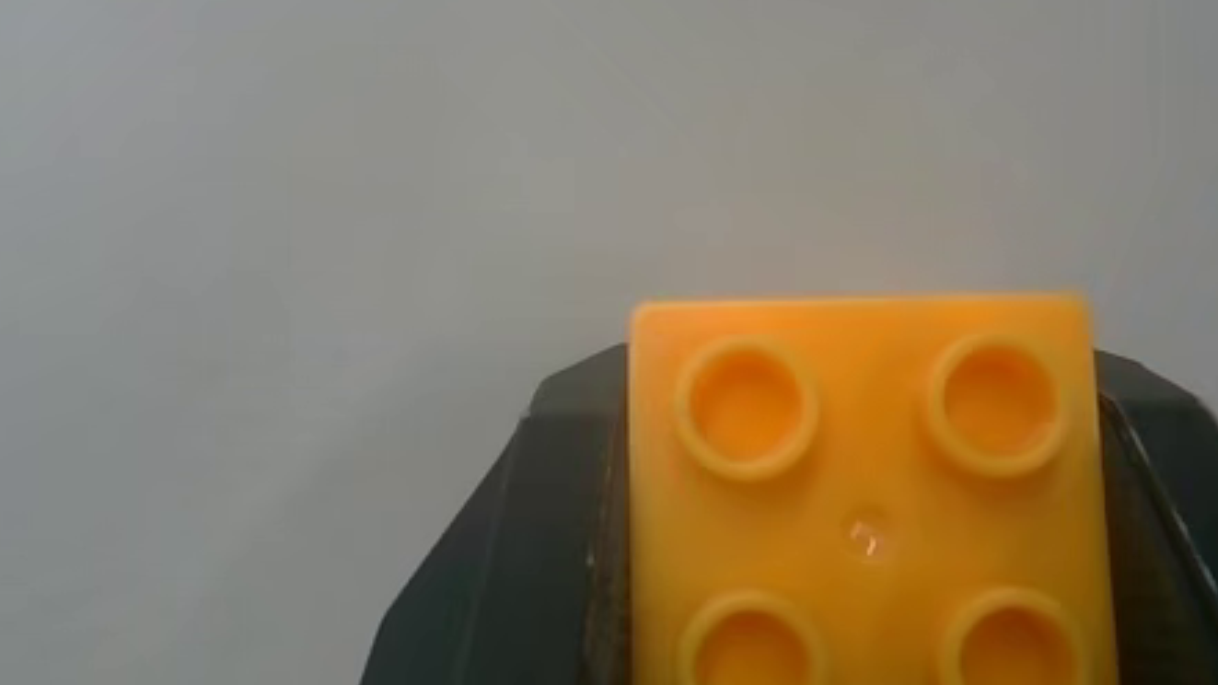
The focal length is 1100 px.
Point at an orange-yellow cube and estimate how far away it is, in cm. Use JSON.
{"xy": [876, 586], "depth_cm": 7.2}
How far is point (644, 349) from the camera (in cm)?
7.8
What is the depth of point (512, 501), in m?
0.069
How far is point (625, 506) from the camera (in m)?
0.075
